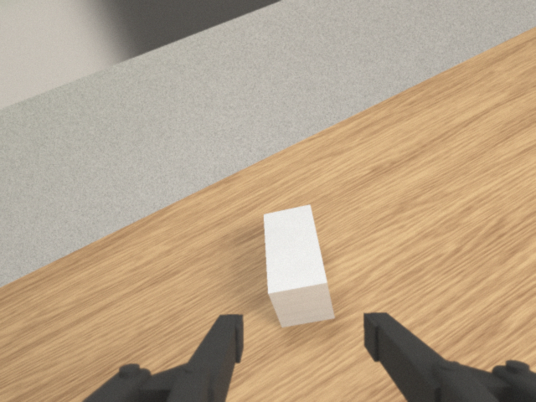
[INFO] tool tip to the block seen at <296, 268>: 13.2 cm
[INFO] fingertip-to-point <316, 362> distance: 14.2 cm
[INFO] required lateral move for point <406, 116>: Right
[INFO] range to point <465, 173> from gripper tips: 30.9 cm
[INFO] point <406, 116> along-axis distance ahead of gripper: 33.7 cm
